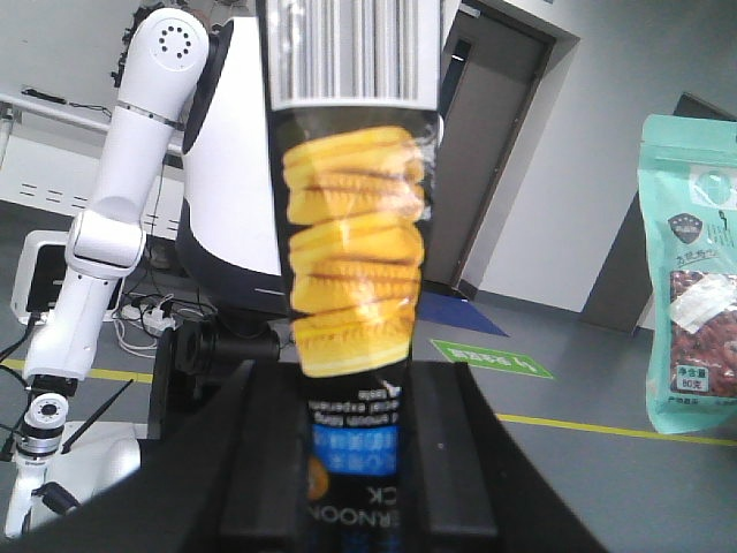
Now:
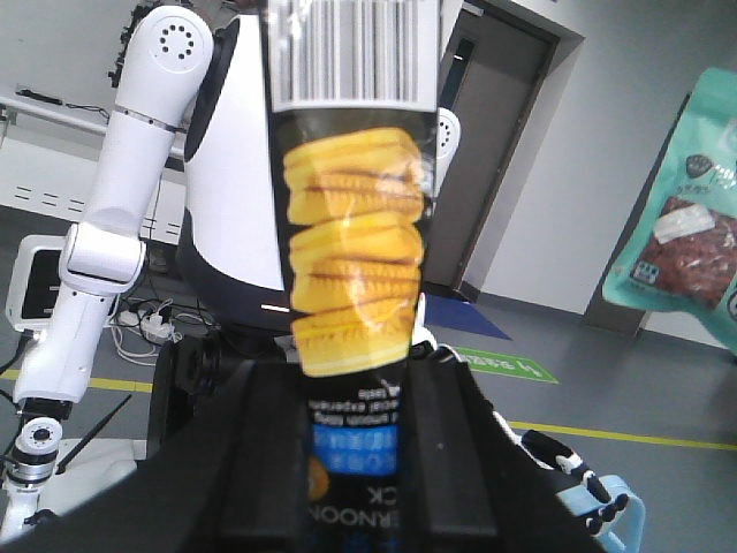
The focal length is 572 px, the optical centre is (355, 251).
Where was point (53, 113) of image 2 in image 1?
[58, 112]
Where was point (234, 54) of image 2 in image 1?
[228, 54]
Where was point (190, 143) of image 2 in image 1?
[188, 136]
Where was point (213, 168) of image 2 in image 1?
[209, 160]
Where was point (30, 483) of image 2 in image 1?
[38, 456]
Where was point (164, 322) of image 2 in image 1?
[165, 316]
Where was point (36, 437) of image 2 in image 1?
[43, 412]
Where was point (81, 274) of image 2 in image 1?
[85, 259]
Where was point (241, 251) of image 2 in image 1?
[235, 238]
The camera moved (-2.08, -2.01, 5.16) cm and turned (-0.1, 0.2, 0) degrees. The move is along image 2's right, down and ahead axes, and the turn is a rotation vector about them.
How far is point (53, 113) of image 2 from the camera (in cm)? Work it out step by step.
In image 1: (58, 112)
Lens distortion: small
With the camera's turn undone = (58, 112) rotated by (0.1, -0.2, 0) degrees = (55, 111)
Parallax in x = 55 - 53 = 2 px, too small to triangulate
Depth by eye ≈ 202.4 cm
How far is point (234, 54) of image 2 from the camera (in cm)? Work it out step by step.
In image 1: (228, 54)
Lens distortion: small
With the camera's turn undone = (228, 54) rotated by (0.1, -0.2, 0) degrees = (226, 53)
Parallax in x = 226 - 234 = -8 px, too small to triangulate
Depth by eye ≈ 73.0 cm
